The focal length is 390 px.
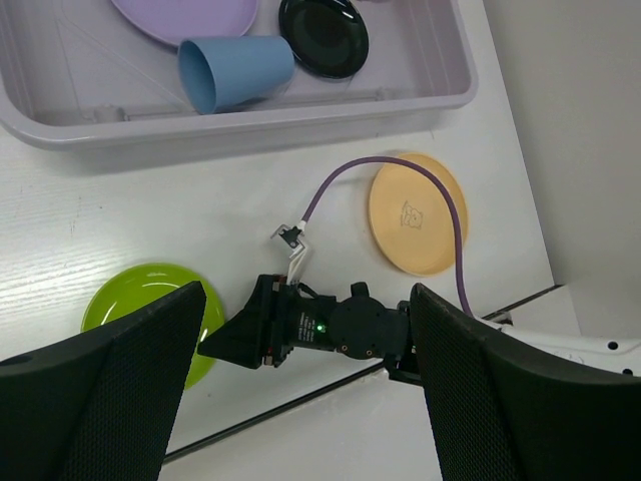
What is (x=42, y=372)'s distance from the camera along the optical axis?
0.07 metres

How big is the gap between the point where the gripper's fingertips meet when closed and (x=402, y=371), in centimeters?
29.1

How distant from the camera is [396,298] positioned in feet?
2.00

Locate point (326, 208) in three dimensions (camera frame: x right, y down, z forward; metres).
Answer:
(0.008, -0.051, 0.573)

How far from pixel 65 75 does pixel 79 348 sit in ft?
1.56

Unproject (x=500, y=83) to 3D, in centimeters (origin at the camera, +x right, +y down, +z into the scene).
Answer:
(36.4, -32.5, 79.0)

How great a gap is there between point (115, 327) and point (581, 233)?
0.86 metres

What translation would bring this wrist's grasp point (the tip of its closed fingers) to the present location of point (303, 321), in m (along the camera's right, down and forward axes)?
(-0.011, 0.065, 0.267)

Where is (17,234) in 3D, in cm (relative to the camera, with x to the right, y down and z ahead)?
(-31.5, -1.0, 40.5)

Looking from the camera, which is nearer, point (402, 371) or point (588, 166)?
point (402, 371)

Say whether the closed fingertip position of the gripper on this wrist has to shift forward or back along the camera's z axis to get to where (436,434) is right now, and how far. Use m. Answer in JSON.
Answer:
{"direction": "back", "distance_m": 0.033}

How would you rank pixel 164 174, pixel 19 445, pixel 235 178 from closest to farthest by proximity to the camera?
pixel 19 445 < pixel 164 174 < pixel 235 178

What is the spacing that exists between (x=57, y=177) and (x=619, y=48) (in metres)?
0.84

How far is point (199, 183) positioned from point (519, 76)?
0.68 meters

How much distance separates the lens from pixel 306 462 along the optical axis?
0.51 metres

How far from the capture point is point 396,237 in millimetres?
620

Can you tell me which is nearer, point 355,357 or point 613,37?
point 355,357

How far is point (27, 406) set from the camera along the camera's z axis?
62 millimetres

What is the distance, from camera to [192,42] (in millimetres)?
445

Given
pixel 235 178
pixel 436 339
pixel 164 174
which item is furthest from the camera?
pixel 235 178

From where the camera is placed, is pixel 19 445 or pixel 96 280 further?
pixel 96 280

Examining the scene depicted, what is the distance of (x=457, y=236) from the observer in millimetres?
664

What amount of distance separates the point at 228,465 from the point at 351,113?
0.45 metres

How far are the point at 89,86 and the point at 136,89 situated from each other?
50 millimetres

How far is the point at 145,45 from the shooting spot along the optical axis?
19.06 inches

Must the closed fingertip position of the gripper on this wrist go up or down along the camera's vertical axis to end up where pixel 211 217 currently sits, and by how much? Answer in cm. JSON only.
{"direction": "up", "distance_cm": 5.0}

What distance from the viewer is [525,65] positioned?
0.77 meters
